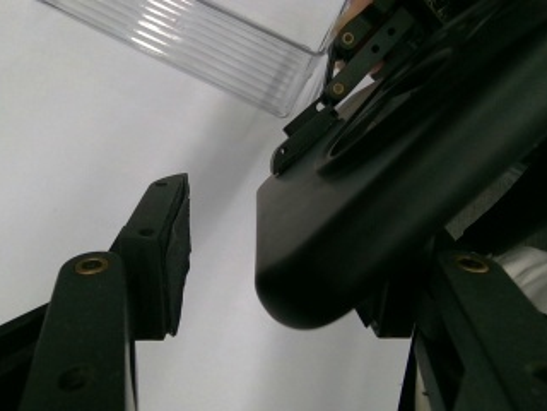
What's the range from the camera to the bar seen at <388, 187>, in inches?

2.6

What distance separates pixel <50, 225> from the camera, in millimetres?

231

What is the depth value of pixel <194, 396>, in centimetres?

21.6

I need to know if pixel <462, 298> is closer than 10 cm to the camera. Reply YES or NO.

YES.

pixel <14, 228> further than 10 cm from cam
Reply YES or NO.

YES.

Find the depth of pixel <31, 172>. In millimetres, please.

241

